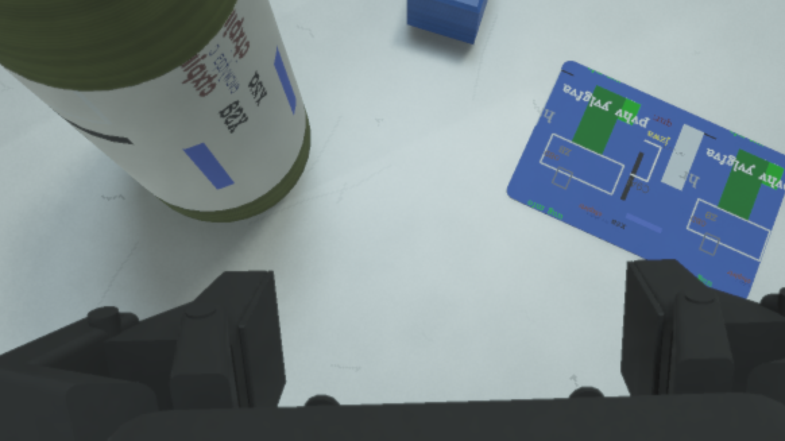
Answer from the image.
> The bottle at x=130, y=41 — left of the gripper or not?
yes
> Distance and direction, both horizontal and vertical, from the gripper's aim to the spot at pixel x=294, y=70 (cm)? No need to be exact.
Translate 5 cm left and 3 cm up.
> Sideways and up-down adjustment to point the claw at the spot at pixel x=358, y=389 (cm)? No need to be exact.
Move 3 cm left and 6 cm down.
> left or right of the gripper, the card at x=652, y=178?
From what I can see, right.
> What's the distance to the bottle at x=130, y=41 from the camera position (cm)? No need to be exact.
I'd estimate 13 cm.
